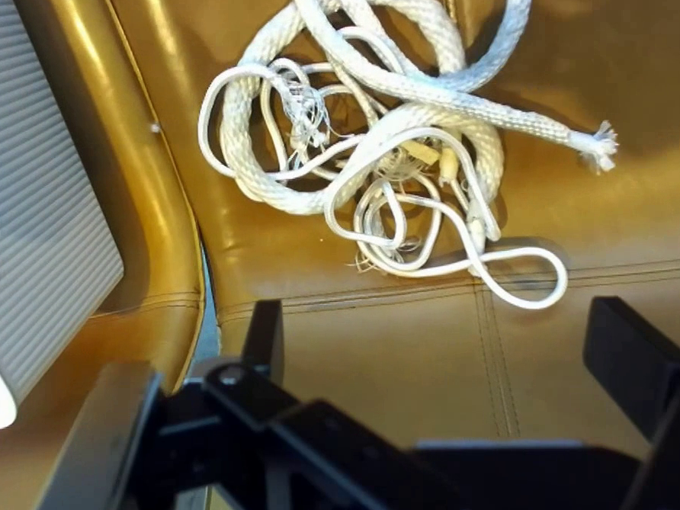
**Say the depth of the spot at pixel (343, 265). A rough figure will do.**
About 0.44 meters.

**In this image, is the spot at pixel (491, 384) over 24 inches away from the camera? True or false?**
False.

